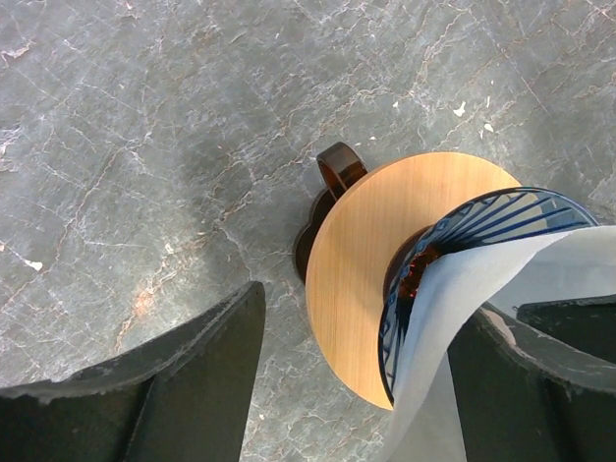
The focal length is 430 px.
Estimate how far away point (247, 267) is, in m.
0.258
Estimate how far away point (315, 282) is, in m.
0.175
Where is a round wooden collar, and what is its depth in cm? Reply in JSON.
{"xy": [419, 187], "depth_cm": 18.3}
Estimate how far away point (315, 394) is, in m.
0.282
